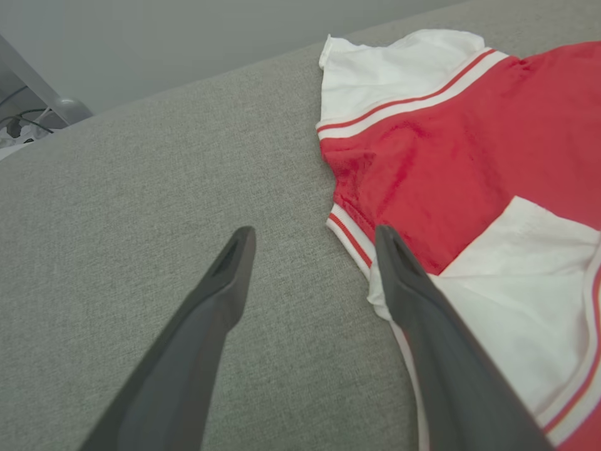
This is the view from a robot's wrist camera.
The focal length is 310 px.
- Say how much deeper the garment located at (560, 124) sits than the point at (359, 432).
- It's 5.7 cm deeper.
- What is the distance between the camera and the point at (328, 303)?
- 17.2 cm or so.
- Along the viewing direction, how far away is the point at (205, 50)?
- 47.1 cm.
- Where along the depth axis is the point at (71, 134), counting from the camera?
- Depth: 28.6 cm.
